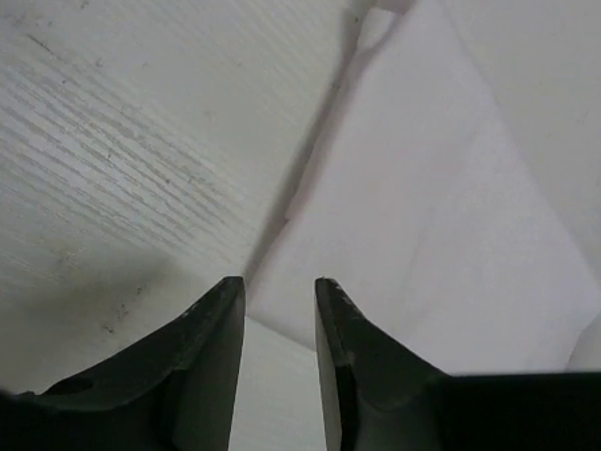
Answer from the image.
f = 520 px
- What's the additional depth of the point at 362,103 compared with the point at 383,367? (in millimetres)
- approximately 134 mm
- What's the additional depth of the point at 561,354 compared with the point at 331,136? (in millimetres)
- approximately 246 mm
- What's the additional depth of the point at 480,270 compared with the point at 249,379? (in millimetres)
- approximately 126 mm
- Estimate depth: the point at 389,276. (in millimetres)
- approximately 244 mm
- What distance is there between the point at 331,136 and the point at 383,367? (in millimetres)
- approximately 136 mm
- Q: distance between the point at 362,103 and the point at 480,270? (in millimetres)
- approximately 149 mm
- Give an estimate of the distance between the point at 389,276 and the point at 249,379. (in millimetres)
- approximately 89 mm
